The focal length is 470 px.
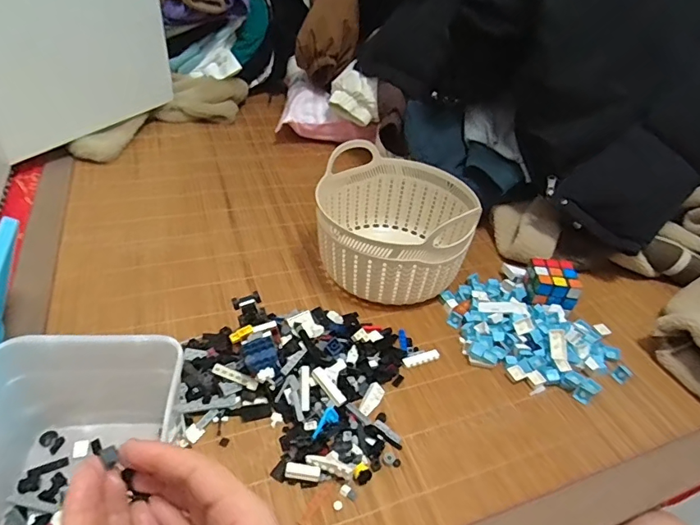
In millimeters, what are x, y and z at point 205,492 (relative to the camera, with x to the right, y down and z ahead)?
(-77, 122, 256)

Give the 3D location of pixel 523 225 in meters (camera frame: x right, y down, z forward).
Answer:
(0.284, -0.061, 0.755)

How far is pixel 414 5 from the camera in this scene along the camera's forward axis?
0.862 m

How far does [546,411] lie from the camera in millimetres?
538

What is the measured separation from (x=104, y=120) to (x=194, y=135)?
0.165 meters

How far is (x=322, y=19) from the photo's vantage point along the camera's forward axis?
91.2 centimetres

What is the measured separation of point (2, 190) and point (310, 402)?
2.028ft

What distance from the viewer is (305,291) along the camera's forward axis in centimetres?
65.9

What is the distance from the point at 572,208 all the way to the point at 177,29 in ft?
2.788

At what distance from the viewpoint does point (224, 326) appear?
600mm

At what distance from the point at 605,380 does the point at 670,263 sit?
273mm

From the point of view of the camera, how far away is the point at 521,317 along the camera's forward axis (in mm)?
619

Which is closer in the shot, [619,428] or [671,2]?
[619,428]

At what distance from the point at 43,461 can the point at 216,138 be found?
2.300 feet

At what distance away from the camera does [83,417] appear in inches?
19.05

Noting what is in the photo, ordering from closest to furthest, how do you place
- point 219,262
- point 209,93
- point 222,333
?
point 222,333
point 219,262
point 209,93

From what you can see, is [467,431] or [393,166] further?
[393,166]

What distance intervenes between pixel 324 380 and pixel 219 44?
85.5cm

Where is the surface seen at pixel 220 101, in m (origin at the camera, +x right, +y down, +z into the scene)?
(-0.281, -0.352, 1.030)

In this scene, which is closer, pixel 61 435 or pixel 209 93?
pixel 61 435

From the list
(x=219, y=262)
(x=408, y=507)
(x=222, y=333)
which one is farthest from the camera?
(x=219, y=262)

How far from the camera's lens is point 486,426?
1.697 feet

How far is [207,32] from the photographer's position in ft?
3.347
